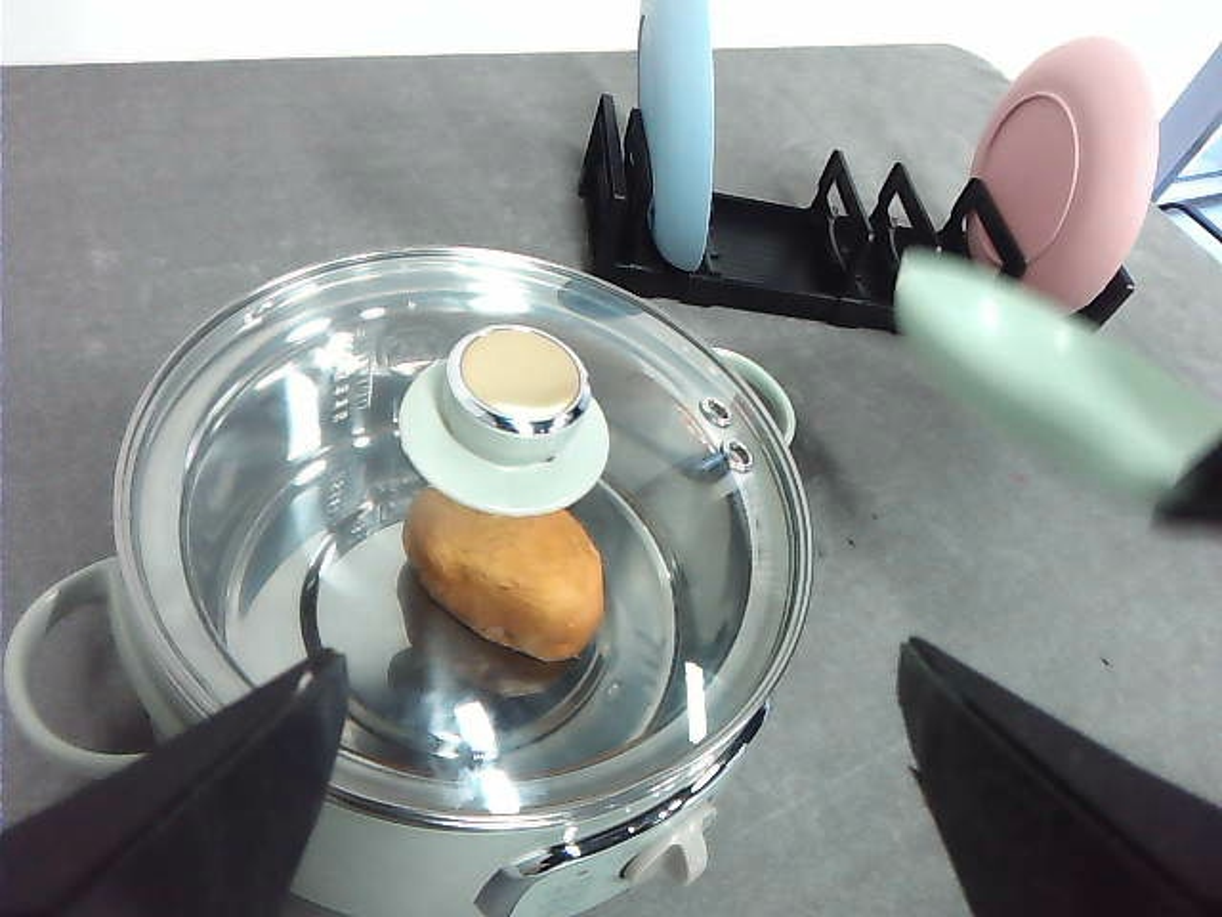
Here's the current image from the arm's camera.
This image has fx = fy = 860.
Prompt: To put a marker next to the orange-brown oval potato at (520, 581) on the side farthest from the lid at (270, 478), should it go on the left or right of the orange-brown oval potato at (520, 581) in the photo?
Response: right

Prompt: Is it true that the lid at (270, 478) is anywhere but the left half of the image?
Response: no

